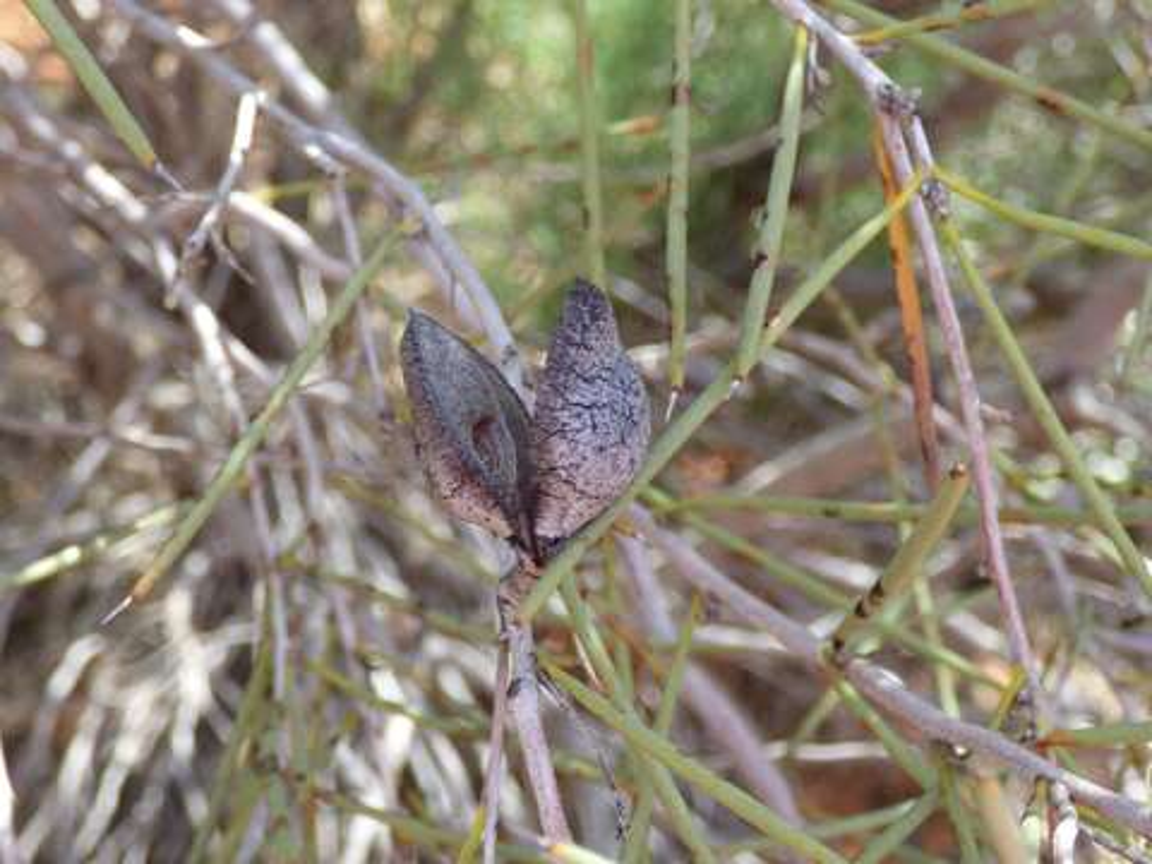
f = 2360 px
Question: Work out how long the split seed pod near <586, 418> is.
Answer: 0.9 inches

Question: Estimate the physical length of the slender green stem near <706, 406> from the picture.
A) 3.7 inches
B) 10.6 inches
C) 6.3 inches
D) 2.2 inches
Answer: D

Question: Tell me the distance from the camera to the split seed pod near <586, 418>.
A) 5.1 inches
B) 8.4 inches
Answer: B

